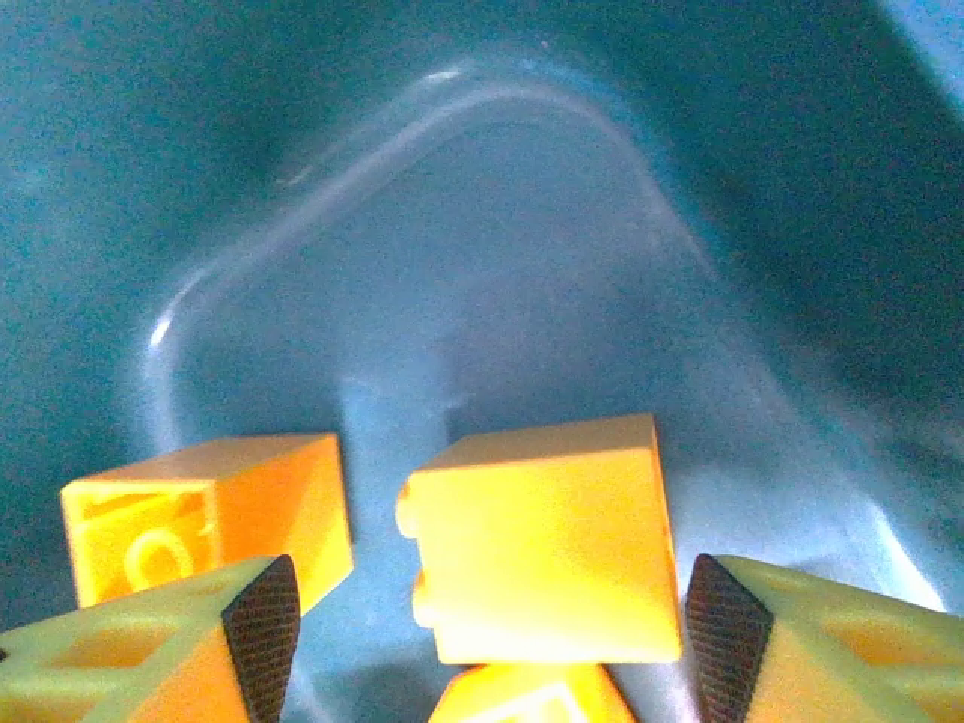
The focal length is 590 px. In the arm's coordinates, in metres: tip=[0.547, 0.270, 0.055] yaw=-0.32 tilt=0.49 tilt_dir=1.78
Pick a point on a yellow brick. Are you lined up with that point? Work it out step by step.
Yellow brick: at (543, 543)
Going straight down, the gripper lands at: (493, 586)
Offset right in the image ~ 0.009 m
Offset up in the image ~ 0.008 m
Image right, in the arm's axes = (cos(yaw), sin(yaw)) = (cos(-0.32), sin(-0.32)) = (0.949, -0.315)
Image up, in the arm's axes = (-sin(yaw), cos(yaw)) = (0.315, 0.949)
Move = offset right * image right + offset up * image up = 0.009 * (0.949, -0.315) + 0.008 * (0.315, 0.949) = (0.011, 0.005) m
Goal = tip + move = (0.547, 0.270) + (0.011, 0.005) = (0.558, 0.275) m
Distance to move = sqrt(0.011**2 + 0.005**2) = 0.012 m
Lined up (within 0.02 m)? 0.012 < 0.02, so yes
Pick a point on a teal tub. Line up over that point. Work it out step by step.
Teal tub: at (452, 226)
Going straight down, the gripper lands at: (493, 586)
Offset right in the image ~ -0.015 m
Offset up in the image ~ 0.062 m
Image right, in the arm's axes = (cos(yaw), sin(yaw)) = (cos(-0.32), sin(-0.32)) = (0.949, -0.315)
Image up, in the arm's axes = (-sin(yaw), cos(yaw)) = (0.315, 0.949)
Move = offset right * image right + offset up * image up = -0.015 * (0.949, -0.315) + 0.062 * (0.315, 0.949) = (0.005, 0.064) m
Goal = tip + move = (0.547, 0.270) + (0.005, 0.064) = (0.552, 0.334) m
Distance to move = sqrt(0.005**2 + 0.064**2) = 0.064 m
Already lined up (within 0.02 m)? 0.064 >= 0.02, so no
